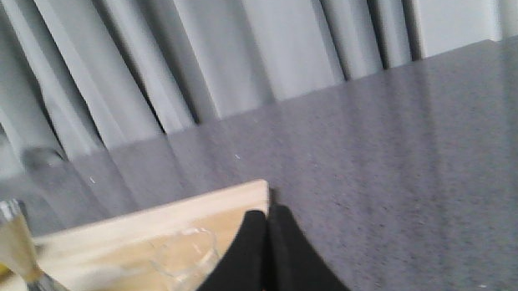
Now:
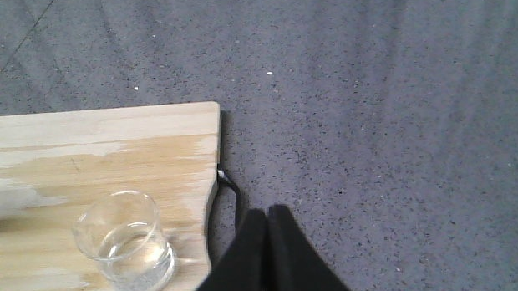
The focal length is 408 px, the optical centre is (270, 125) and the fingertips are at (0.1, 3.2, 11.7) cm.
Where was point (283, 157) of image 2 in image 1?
[327, 210]
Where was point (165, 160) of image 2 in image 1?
[225, 227]
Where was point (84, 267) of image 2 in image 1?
out of view
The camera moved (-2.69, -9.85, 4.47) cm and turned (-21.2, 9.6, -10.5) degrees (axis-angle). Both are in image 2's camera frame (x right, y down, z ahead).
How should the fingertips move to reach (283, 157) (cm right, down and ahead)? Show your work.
In image 1: (327, 210)
Lens distortion: small
With the camera's turn undone = (327, 210) rotated by (21.2, -9.6, 10.5) degrees = (255, 60)
Disparity in y = 60 - 157 = -97 px
Pixels from centre = 60 - 125 = -65 px
Depth = (focal length * move down - pixels from centre * move ahead) / disparity = (408 * (-9.85) - (-65) * 4.47) / (-97) = (-4018.8 - (-290.55)) / (-97) = -3728.25 / (-97) = 38.4 cm
Right of the camera = (x - centre x) * depth / focal length = (283 - 270) * 38.4 / 408 = 1.2 cm
Down from the camera = (y - centre y) * depth / focal length = (157 - 125) * 38.4 / 408 = 3.0 cm
Offset = (right, down, depth) - fingertips = (1.2, 3.0, 38.4) - (0.1, 3.2, 11.7) = (1.1, -0.2, 26.7) cm
If I closed now, would that point be between the fingertips? no
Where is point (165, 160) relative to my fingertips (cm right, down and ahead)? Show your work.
In image 1: (225, 227)
Lens distortion: small
With the camera's turn undone = (225, 227) rotated by (21.2, -9.6, 10.5) degrees = (151, 59)
Disparity in y = 59 - 160 = -101 px
Pixels from centre = 59 - 125 = -66 px
Depth = (focal length * move down - pixels from centre * move ahead) / disparity = (408 * (-9.85) - (-66) * 4.47) / (-101) = (-4018.8 - (-295.02)) / (-101) = -3723.78 / (-101) = 36.9 cm
Right of the camera = (x - centre x) * depth / focal length = (165 - 270) * 36.9 / 408 = -9.5 cm
Down from the camera = (y - centre y) * depth / focal length = (160 - 125) * 36.9 / 408 = 3.2 cm
Offset = (right, down, depth) - fingertips = (-9.5, 3.2, 36.9) - (0.1, 3.2, 11.7) = (-9.6, 0.0, 25.2) cm
If I closed now, would that point be between the fingertips? no
